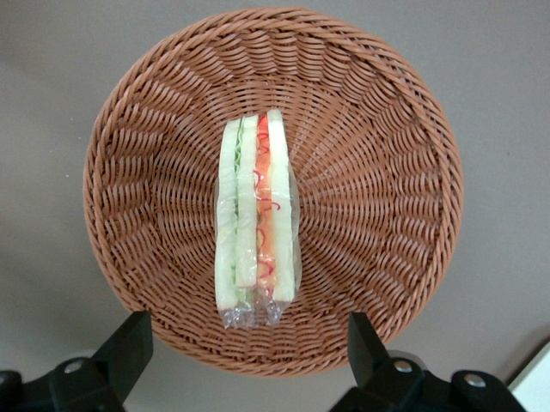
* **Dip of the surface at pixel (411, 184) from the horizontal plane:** 64°
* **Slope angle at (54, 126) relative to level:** 0°
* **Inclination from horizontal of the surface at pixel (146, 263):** 58°
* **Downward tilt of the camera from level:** 77°
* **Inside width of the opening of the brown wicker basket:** 272 millimetres
